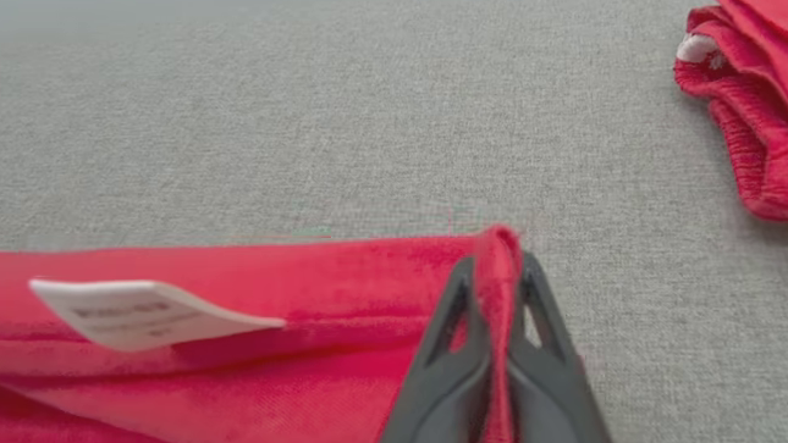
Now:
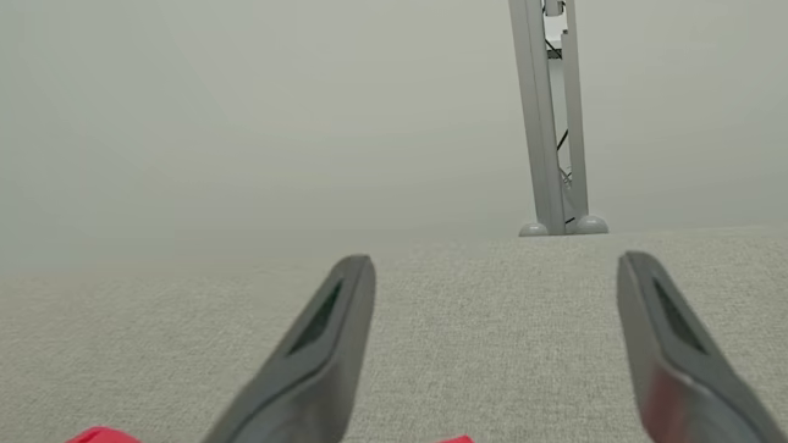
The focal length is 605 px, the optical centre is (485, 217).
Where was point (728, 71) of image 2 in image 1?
out of view
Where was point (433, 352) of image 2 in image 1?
[183, 142]
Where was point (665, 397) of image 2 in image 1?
on the gripper
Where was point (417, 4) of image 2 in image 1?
out of view
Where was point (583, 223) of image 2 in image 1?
out of view
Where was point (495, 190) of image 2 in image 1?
out of view
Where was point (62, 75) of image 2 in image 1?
out of view
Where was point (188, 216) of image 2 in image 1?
out of view
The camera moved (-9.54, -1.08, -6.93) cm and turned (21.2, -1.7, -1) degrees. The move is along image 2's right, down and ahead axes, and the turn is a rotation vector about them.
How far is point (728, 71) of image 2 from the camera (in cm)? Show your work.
Match in image 1: out of view, so can't triangulate
Depth by eye ~ 66.4 cm
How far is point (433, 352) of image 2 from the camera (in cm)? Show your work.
Match in image 1: (183, 142)
Lens distortion: small
Without the rotation = (183, 142) rotated by (-21.2, 1.7, 1) degrees = (198, 364)
Disparity in x = 198 - 433 = -235 px
Pixels from centre = 198 - 485 = -287 px
Depth = (focal length * move right - pixels from centre * move ahead) / disparity = (605 * (-9.54) - (-287) * (-6.93)) / (-235) = (-5771.7 - 1988.91) / (-235) = -7760.61 / (-235) = 33.0 cm
